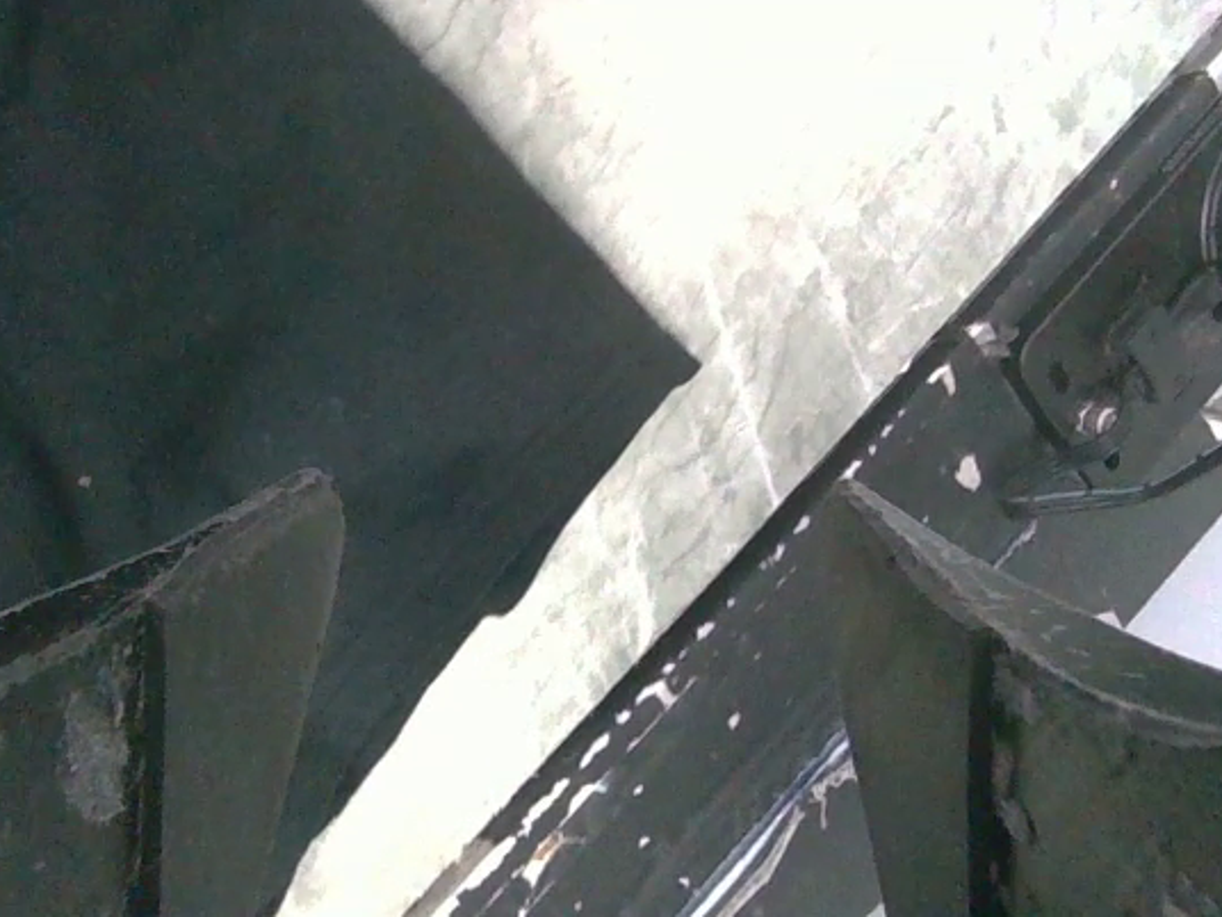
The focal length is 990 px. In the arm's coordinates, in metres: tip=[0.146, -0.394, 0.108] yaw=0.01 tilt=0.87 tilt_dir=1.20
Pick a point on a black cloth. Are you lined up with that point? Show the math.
Black cloth: pixel (110, 254)
Going straight down, the gripper lands at: (438, 415)
Offset right in the picture ~ -0.068 m
Offset up in the picture ~ 0.037 m
Picture right, in the arm's axes = (cos(yaw), sin(yaw)) = (cos(0.01), sin(0.01)) = (1.000, 0.010)
Picture up, in the arm's axes = (-sin(yaw), cos(yaw)) = (-0.010, 1.000)
Move = offset right * picture right + offset up * picture up = -0.068 * (1.000, 0.010) + 0.037 * (-0.010, 1.000) = (-0.068, 0.036) m
Target = tip + move = (0.146, -0.394) + (-0.068, 0.036) = (0.078, -0.358) m
Distance to move = sqrt((-0.068)**2 + 0.036**2) = 0.077 m
Lined up (within 0.02 m)? 0.077 >= 0.02, so no
